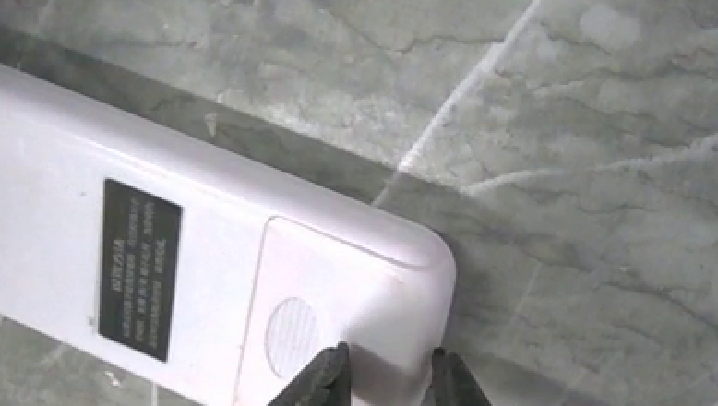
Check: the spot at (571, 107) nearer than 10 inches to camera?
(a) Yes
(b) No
(a) Yes
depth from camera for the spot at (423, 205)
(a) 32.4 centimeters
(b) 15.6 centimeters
(b) 15.6 centimeters
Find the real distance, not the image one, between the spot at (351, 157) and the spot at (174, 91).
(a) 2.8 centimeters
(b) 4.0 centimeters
(b) 4.0 centimeters
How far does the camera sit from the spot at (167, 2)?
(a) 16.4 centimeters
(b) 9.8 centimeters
(a) 16.4 centimeters
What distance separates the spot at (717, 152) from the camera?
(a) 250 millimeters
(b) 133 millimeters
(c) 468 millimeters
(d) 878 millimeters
(b) 133 millimeters
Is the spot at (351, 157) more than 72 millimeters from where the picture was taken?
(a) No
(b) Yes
(b) Yes
